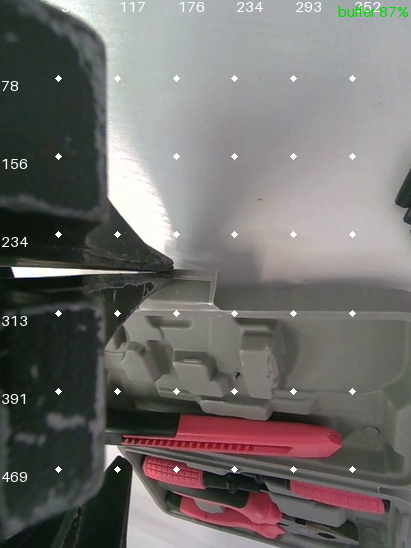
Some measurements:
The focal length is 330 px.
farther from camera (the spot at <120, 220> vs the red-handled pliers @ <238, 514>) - the red-handled pliers @ <238, 514>
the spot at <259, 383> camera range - 0.168 m
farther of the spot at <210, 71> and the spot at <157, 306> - the spot at <157, 306>
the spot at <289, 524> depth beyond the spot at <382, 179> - 0.138 m
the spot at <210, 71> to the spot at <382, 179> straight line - 0.070 m
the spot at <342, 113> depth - 0.108 m
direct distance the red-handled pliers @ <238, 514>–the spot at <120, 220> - 0.282 m
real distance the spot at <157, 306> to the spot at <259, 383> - 0.065 m
